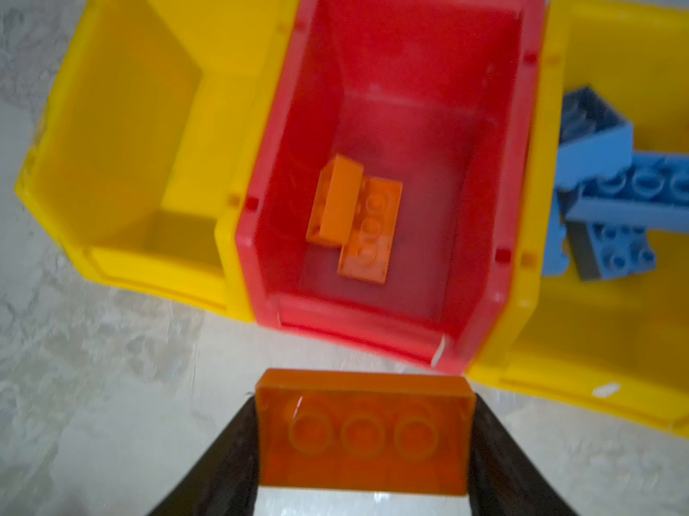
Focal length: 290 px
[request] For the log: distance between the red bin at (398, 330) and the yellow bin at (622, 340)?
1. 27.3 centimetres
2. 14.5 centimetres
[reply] 2
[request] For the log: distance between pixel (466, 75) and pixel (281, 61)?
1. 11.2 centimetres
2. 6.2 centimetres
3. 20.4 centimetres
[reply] 1
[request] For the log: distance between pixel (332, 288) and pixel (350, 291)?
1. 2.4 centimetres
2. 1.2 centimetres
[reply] 2
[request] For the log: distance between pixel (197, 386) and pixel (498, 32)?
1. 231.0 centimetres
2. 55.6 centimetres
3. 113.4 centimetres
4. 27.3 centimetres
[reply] 4
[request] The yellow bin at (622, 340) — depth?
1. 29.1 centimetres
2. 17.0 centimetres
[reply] 2
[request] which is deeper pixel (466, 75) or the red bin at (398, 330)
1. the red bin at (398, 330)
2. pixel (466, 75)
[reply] 2
